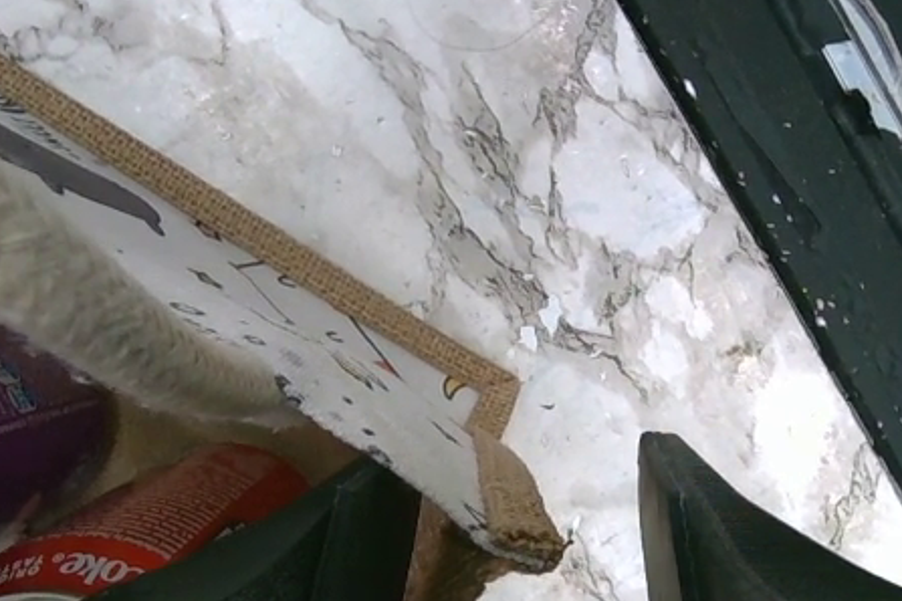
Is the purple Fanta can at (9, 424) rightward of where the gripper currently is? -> no
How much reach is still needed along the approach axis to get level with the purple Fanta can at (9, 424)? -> 34 millimeters or so.
